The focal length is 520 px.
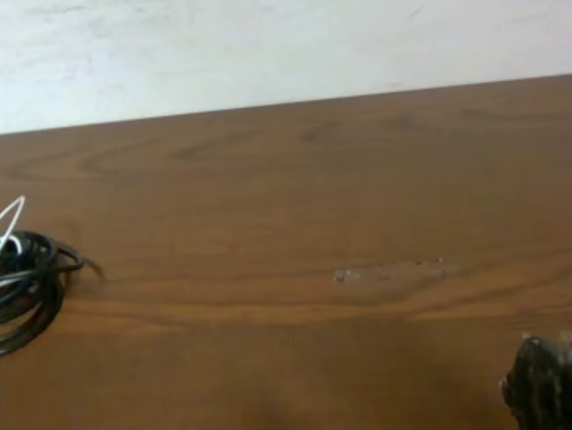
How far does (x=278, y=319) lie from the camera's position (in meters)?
0.334

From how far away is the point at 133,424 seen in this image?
280 mm

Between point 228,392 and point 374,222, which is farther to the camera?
point 374,222

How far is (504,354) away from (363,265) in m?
0.106

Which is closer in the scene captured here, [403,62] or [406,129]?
[406,129]

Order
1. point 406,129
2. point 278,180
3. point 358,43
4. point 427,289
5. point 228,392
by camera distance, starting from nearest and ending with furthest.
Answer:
point 228,392 → point 427,289 → point 278,180 → point 406,129 → point 358,43

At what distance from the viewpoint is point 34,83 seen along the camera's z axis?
1.968 ft

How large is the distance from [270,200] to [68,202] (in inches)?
7.79

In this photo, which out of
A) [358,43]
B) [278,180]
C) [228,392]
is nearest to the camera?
[228,392]

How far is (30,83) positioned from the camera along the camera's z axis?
60.0 cm

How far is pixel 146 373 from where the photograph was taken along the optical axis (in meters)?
0.308

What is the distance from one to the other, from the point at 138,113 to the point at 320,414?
46.3 centimetres

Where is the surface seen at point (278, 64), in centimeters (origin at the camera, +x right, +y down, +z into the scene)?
(-1.0, -17.3, 59.1)

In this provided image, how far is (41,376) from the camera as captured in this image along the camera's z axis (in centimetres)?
31.1

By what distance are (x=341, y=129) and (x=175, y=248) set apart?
0.232 meters

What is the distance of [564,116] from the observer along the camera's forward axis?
520 millimetres

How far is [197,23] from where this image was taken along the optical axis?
564 millimetres

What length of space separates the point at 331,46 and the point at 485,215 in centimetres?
27.7

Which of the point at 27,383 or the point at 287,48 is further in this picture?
the point at 287,48

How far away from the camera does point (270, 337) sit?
324 millimetres

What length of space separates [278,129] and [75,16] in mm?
263

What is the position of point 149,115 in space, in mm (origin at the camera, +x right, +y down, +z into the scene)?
(-170, -124, 625)

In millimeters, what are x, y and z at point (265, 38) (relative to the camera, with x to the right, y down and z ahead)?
(-24, -197, 574)
